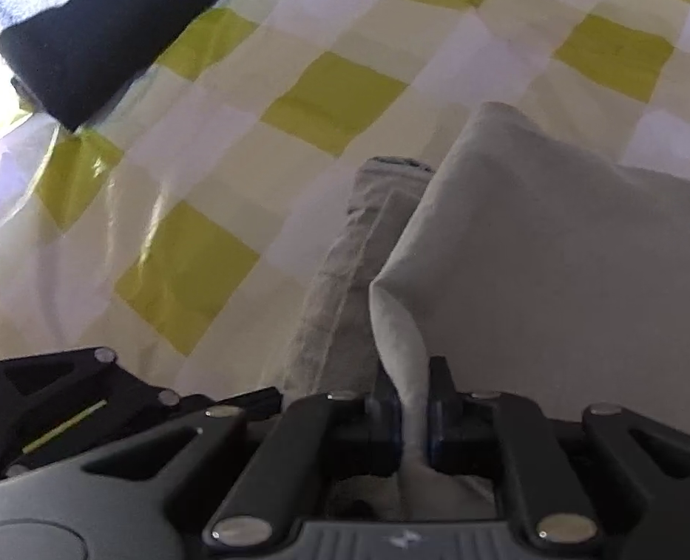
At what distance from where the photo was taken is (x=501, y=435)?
79mm

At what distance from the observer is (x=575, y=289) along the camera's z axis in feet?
0.493

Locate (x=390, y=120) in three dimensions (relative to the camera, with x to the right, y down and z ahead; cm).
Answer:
(2.2, -7.7, 25.8)

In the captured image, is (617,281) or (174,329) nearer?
(617,281)

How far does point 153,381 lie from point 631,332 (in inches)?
7.65

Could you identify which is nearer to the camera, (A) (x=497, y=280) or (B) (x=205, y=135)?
(A) (x=497, y=280)

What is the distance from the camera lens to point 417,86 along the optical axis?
0.867 ft

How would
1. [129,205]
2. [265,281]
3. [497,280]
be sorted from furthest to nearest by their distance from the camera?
[129,205]
[265,281]
[497,280]

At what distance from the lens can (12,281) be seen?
0.879 ft

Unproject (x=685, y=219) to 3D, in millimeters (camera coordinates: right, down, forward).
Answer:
(110, -18, 154)

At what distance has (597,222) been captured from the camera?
15.6cm

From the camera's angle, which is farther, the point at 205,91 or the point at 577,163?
the point at 205,91

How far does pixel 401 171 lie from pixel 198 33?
20.5cm

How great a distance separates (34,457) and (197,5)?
29.9 cm

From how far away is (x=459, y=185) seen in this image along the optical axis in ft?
0.514

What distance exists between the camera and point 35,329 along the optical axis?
254 millimetres

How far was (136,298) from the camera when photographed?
0.828ft

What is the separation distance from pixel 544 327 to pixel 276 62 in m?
0.223

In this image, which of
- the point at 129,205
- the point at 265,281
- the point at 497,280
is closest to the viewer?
the point at 497,280

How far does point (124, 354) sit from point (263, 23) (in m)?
0.212

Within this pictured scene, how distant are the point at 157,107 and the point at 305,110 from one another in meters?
0.097

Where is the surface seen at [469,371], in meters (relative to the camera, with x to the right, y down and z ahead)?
(0.032, 0.024, 0.142)

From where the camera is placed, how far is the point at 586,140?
23.1 cm
